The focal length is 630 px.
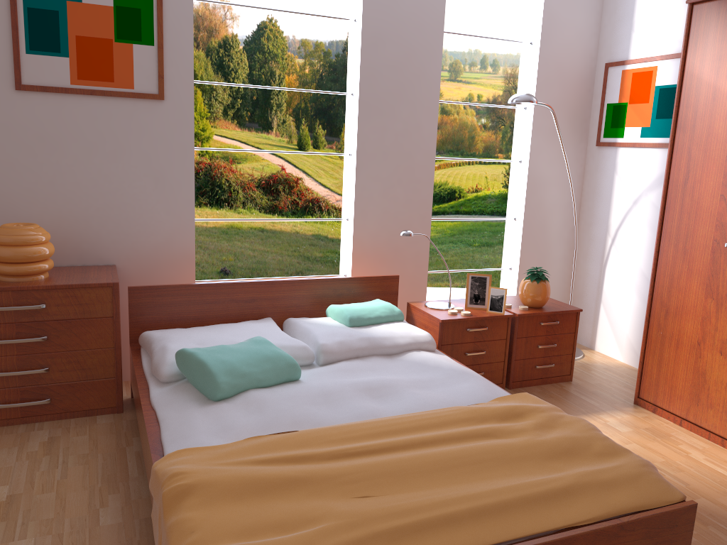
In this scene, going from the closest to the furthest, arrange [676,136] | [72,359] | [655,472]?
1. [655,472]
2. [72,359]
3. [676,136]

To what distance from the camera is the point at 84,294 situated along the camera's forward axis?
9.03 feet

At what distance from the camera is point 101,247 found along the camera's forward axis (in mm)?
3121

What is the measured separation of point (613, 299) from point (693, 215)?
1170 millimetres

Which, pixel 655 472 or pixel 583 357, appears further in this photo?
pixel 583 357

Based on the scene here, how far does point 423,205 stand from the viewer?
3786mm

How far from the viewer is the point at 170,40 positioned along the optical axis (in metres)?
3.06

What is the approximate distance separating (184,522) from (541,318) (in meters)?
2.35

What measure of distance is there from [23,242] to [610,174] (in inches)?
131

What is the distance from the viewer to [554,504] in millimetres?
1734

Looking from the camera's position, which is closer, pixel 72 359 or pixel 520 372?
pixel 72 359

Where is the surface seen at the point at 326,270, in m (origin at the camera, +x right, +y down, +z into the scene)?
(-0.34, -0.02, 5.83)

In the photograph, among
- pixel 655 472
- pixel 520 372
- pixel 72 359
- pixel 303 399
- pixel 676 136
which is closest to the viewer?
pixel 655 472

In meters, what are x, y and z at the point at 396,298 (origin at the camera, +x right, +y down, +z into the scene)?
(0.19, 0.15, 3.55)

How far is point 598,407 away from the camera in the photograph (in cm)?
323

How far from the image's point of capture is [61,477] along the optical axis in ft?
7.68

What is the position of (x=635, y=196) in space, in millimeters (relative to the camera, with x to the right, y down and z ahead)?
(1653, -460, 3832)

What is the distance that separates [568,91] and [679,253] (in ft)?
4.90

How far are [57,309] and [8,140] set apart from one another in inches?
32.9

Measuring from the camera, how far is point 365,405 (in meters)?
2.34

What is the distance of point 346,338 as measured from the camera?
114 inches

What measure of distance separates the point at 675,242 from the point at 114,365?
2.70 m

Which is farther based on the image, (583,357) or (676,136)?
(583,357)
